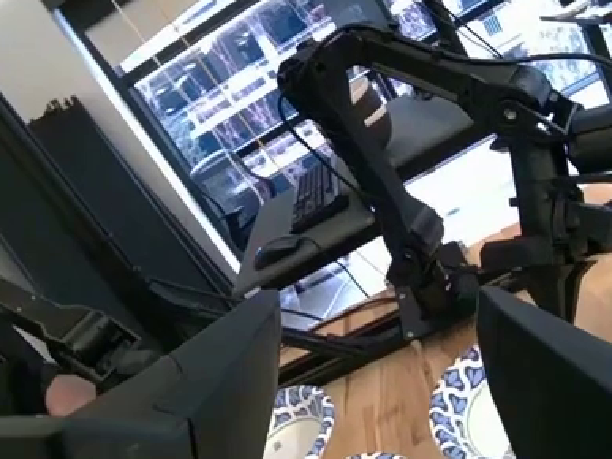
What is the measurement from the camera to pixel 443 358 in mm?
656

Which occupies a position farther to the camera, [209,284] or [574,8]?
[209,284]

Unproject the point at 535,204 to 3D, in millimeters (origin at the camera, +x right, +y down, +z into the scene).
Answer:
(235, -25, 511)

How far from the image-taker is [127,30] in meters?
3.331

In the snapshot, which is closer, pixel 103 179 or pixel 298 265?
pixel 298 265

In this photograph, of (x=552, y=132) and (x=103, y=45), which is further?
(x=103, y=45)

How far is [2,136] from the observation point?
63.7 cm

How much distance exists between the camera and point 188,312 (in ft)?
2.383

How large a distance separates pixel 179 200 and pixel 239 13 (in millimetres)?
1264

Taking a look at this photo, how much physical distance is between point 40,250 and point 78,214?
2.530 metres

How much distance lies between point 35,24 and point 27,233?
1.307 m

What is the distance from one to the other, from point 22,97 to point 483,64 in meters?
3.365

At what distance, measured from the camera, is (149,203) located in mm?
3292

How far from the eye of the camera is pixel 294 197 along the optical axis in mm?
1401

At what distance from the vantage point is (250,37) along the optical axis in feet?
10.884

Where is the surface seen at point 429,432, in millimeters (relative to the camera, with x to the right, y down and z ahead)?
(138, 227, 568)

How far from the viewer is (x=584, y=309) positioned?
58.9 cm

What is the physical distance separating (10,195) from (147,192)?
0.763 metres

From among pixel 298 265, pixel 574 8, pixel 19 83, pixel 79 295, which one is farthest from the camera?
pixel 19 83

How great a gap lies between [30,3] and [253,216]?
1869mm

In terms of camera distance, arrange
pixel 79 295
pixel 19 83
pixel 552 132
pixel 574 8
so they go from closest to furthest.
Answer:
pixel 552 132 → pixel 574 8 → pixel 79 295 → pixel 19 83

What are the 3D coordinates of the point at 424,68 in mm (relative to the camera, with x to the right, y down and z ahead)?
(132, -178, 558)

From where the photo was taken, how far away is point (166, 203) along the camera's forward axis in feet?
11.321
